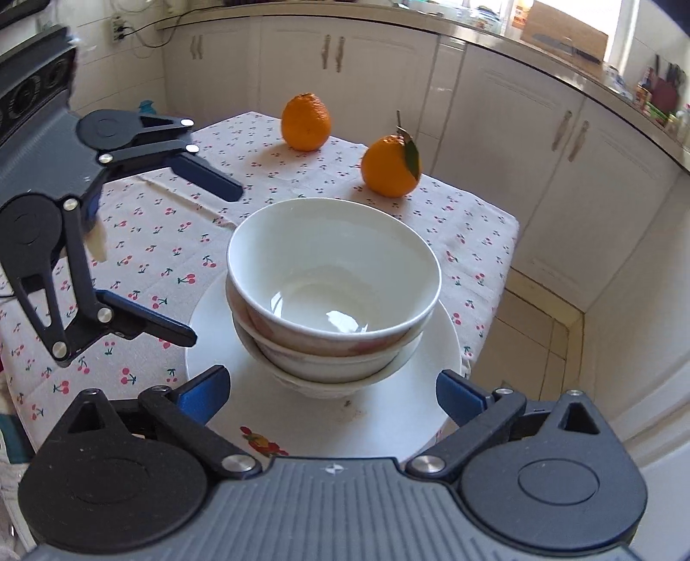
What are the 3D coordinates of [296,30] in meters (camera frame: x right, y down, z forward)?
(-0.143, -1.014, 0.910)

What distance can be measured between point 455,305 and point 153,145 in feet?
0.946

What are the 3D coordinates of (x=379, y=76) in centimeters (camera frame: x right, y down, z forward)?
(15.3, -74.5, 89.7)

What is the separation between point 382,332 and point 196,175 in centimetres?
15.6

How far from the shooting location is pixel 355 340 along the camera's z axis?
0.122m

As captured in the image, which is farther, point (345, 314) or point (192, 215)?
point (192, 215)

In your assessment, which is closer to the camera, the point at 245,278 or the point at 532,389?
the point at 245,278

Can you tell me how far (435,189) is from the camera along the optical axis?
1.454 ft

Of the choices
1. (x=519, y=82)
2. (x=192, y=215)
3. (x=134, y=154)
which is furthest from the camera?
(x=519, y=82)

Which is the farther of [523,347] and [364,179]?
[523,347]

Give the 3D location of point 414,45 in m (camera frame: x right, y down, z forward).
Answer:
(0.252, -0.787, 0.760)

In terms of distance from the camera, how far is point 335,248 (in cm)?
19.2

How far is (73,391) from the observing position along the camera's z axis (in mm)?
188

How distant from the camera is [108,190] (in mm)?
372

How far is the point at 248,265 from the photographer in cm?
16.4

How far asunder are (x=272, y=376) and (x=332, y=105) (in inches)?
45.84

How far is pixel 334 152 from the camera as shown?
0.480 m

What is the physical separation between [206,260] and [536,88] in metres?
0.959

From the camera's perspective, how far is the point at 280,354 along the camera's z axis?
132 millimetres

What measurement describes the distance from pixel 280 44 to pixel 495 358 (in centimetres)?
141.4

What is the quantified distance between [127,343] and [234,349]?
0.103 meters

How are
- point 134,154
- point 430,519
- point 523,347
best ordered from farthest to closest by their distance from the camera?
1. point 523,347
2. point 134,154
3. point 430,519

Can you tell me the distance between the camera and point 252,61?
1101 mm
